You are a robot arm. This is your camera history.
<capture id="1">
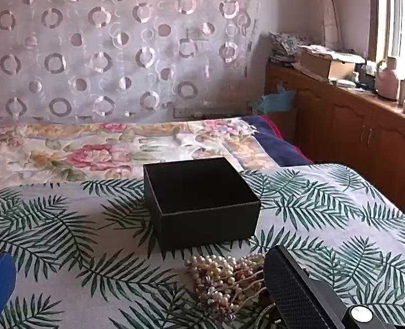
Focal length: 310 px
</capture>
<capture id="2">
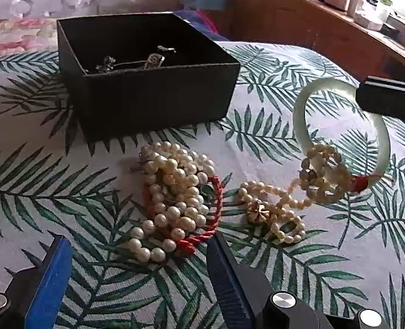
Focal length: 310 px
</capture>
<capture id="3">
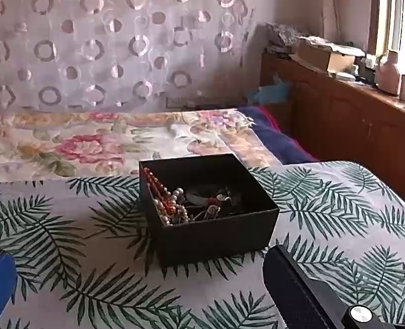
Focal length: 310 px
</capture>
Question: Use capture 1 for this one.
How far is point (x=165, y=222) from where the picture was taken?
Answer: 34 cm

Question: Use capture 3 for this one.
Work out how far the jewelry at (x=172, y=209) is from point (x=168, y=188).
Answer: 5 cm

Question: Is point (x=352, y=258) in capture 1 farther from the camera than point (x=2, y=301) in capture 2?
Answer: yes

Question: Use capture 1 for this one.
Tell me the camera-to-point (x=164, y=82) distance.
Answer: 219 cm

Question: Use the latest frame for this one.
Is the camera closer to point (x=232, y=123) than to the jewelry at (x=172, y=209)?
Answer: no

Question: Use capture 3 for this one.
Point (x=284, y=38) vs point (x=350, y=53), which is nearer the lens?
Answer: point (x=350, y=53)

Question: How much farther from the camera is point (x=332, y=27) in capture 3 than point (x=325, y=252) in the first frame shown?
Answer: 159 cm

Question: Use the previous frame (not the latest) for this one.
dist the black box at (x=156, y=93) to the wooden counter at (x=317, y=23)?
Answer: 146 cm

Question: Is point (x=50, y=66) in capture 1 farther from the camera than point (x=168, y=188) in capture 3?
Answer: yes

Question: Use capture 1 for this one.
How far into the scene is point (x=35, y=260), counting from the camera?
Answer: 32 cm

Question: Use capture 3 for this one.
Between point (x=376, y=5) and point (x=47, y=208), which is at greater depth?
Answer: point (x=376, y=5)

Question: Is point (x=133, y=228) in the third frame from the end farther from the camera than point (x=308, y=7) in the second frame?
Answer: no

